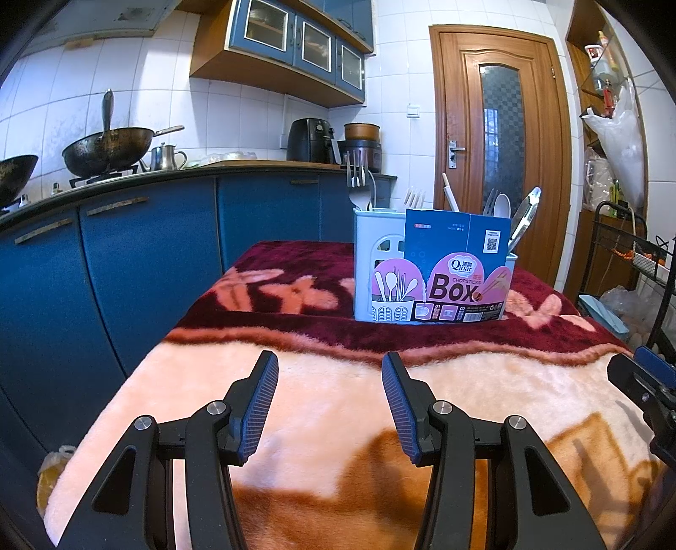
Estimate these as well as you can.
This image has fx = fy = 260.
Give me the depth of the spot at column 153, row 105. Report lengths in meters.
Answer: 0.697 meters
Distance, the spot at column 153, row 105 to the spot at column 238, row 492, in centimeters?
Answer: 128.8 centimeters
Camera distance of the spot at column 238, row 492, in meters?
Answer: 0.102 meters
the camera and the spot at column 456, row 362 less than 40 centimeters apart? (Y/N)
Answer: Y
